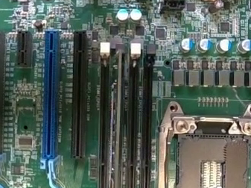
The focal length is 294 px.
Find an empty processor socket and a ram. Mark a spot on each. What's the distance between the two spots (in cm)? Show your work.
Empty processor socket: at (214, 170), depth ~ 20.8 cm
Ram: at (118, 124), depth ~ 20.9 cm
Difference in the image plane ~ 7.5 cm
Depth difference = 20.9 - 20.8 = 0.1 cm
Straight-line distance = sqrt(difference in the image plane**2 + depth difference**2) = sqrt(7.5**2 + 0.1**2) = 7.5 cm
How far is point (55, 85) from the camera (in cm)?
21.0
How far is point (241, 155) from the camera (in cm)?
20.6
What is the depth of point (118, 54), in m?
0.204
